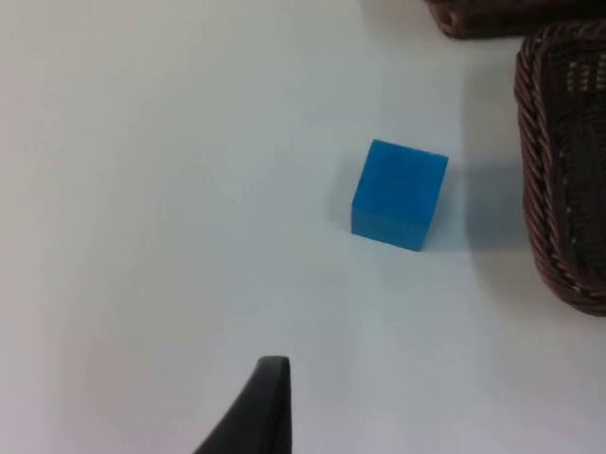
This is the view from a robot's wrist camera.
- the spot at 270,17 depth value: 0.468 m
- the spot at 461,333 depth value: 0.366 m
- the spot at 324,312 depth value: 0.376 m
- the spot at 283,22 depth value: 0.466 m
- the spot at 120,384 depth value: 0.367 m
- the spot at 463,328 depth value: 0.367 m
